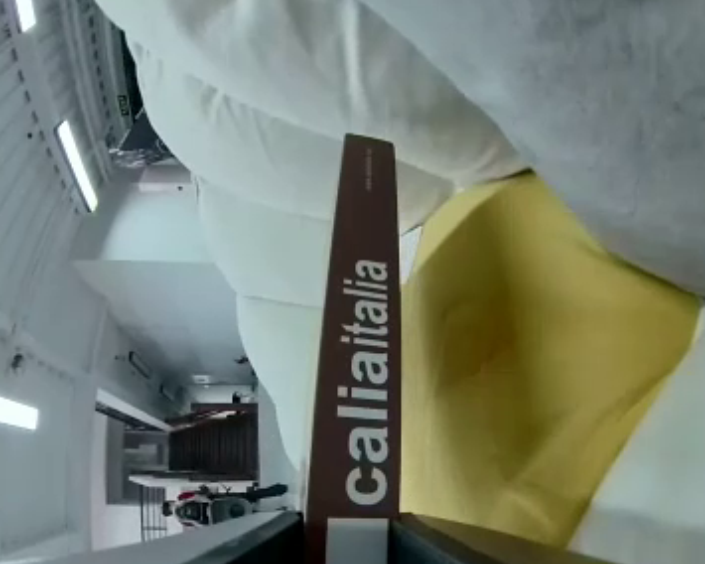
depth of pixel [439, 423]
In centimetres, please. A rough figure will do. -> Estimated at 17 centimetres.
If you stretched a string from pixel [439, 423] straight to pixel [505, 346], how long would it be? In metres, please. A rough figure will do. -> Best guess: 0.06 metres.
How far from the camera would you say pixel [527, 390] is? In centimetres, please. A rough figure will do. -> I'd estimate 14 centimetres.
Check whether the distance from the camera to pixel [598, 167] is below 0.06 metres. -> No.
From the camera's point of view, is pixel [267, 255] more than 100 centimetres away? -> No.
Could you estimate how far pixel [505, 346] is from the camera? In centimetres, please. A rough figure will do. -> 16 centimetres, roughly.
